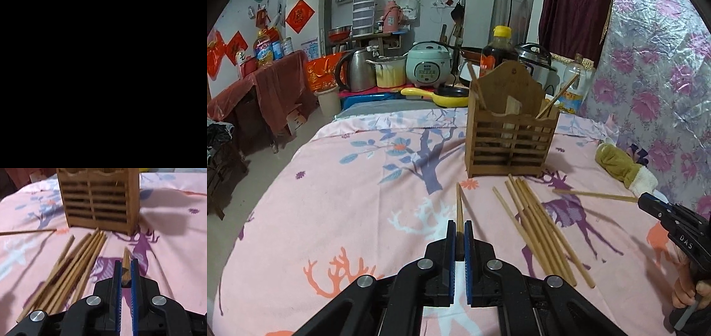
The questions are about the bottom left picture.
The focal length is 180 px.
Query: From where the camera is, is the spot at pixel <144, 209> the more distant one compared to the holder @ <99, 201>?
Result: Yes
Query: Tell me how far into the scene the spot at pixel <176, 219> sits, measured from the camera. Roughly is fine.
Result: 0.33 m
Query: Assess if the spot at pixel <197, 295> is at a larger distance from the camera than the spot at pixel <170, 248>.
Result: No
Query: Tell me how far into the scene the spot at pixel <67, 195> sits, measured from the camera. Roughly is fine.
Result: 0.33 m
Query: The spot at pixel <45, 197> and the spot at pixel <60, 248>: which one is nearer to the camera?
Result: The spot at pixel <60, 248>
